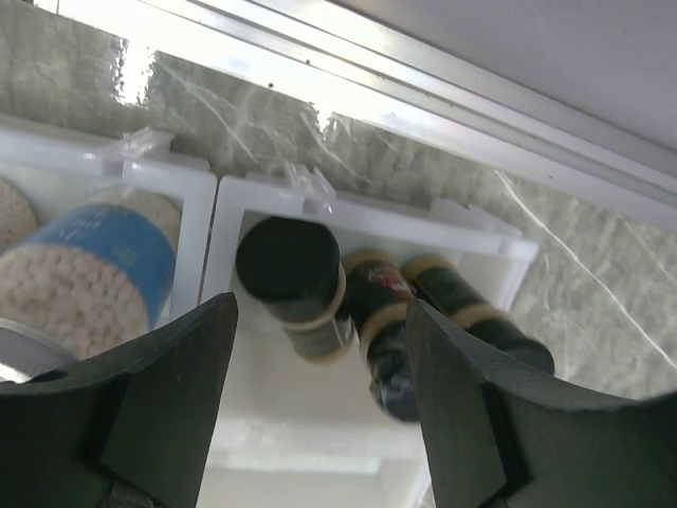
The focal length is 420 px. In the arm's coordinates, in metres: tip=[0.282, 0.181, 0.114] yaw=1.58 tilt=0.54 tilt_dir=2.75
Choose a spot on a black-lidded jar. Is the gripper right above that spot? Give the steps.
Black-lidded jar: at (288, 261)
Where the gripper would land: (310, 280)
Offset right in the image ≈ -0.009 m
Offset up in the image ≈ 0.006 m
Image right, in the arm's axes = (cos(yaw), sin(yaw)) = (cos(1.58), sin(1.58)) = (-0.009, 1.000)
Image up, in the arm's axes = (-sin(yaw), cos(yaw)) = (-1.000, -0.009)
Move = offset right × image right + offset up × image up = -0.009 × (-0.009, 1.000) + 0.006 × (-1.000, -0.009) = (-0.006, -0.009) m
Target = tip + move = (0.282, 0.181) + (-0.006, -0.009) = (0.276, 0.172) m
Length of the move = √((-0.006)² + (-0.009)²) = 0.011 m
Lined up (within 0.02 m)? 0.011 < 0.02, so yes
